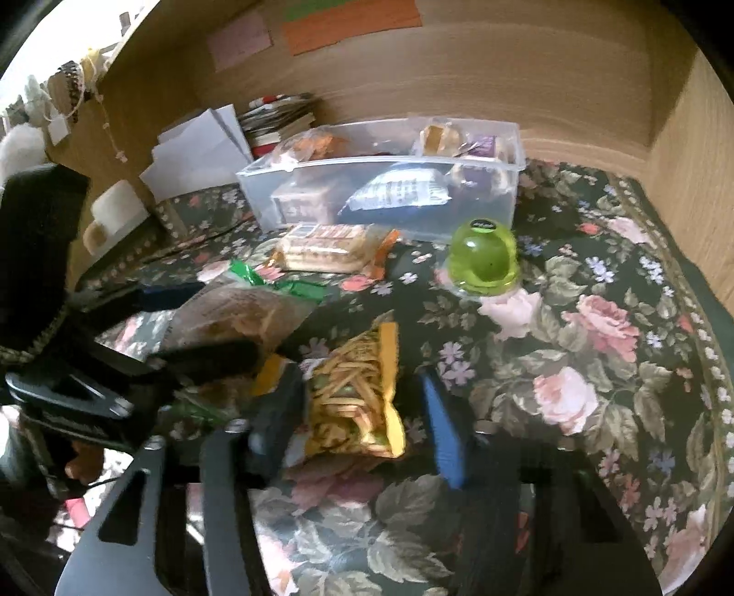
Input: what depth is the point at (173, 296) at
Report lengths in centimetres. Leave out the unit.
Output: 16.6
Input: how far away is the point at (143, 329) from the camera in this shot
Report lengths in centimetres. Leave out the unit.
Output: 21.2
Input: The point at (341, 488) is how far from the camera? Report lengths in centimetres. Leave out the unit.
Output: 10.3
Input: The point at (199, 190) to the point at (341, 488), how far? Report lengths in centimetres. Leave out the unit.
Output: 42.6
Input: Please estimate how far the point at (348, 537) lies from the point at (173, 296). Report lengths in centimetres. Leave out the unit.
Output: 17.8
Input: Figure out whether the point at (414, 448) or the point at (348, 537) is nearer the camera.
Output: point at (348, 537)
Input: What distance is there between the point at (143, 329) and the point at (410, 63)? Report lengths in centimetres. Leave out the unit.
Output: 44.3
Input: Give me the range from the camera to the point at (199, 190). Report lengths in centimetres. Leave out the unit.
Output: 35.6
